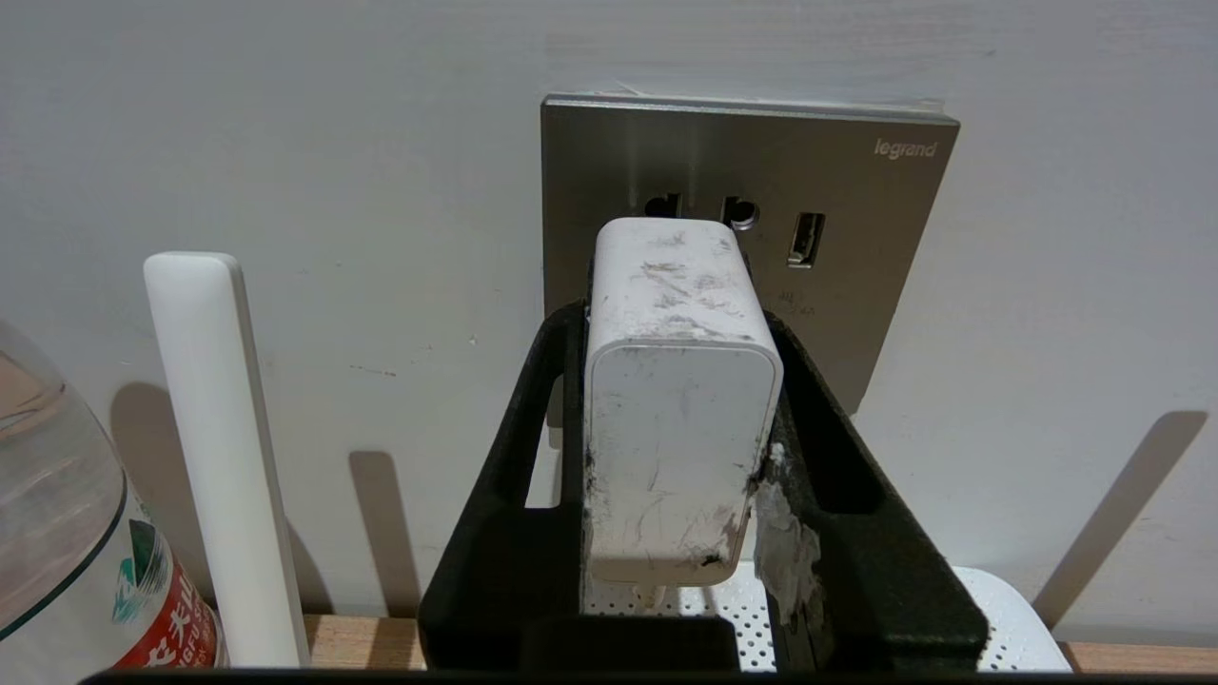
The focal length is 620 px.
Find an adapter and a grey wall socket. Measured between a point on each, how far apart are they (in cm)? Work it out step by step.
Adapter: at (681, 400), depth ≈ 9.8 cm
Grey wall socket: at (837, 284), depth ≈ 14.7 cm
Gap in the image plane ≈ 4.9 cm
Depth gap = 14.7 - 9.8 = 4.9 cm
Straight-line distance = √(gap in the image plane² + depth gap²) = √(4.9² + 4.9²) = 6.9 cm
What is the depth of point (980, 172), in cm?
14.1
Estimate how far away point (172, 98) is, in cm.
13.6
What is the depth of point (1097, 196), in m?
0.144
